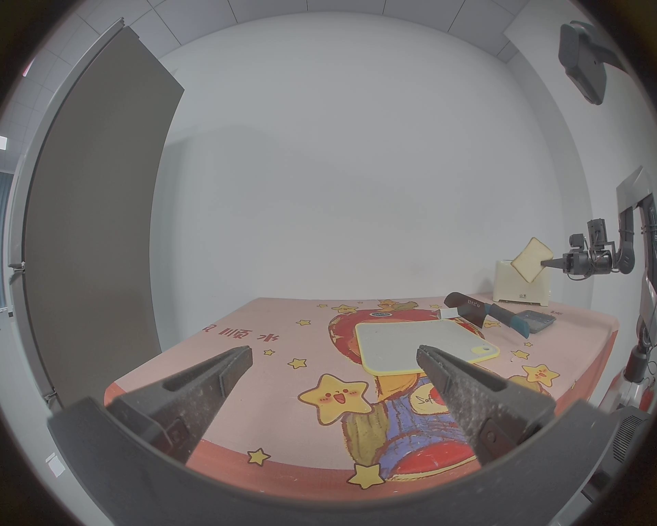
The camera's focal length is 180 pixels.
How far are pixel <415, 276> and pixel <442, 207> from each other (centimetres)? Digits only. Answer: 32.4
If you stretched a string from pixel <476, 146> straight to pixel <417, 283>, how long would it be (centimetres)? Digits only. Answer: 78.2
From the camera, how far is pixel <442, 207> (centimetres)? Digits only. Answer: 66.7
